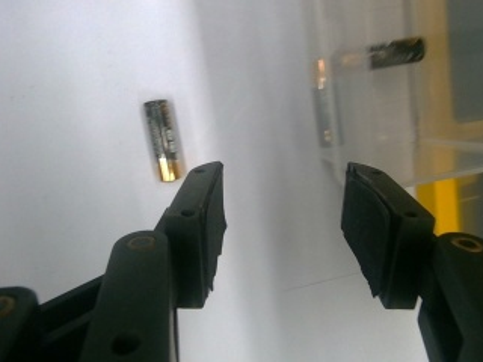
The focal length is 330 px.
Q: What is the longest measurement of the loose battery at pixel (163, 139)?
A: It measures roughly 4.9 centimetres.
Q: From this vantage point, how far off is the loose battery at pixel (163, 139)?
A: 19.6 centimetres from the camera.
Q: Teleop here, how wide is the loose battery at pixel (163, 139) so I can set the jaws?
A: Maybe 1.4 centimetres.
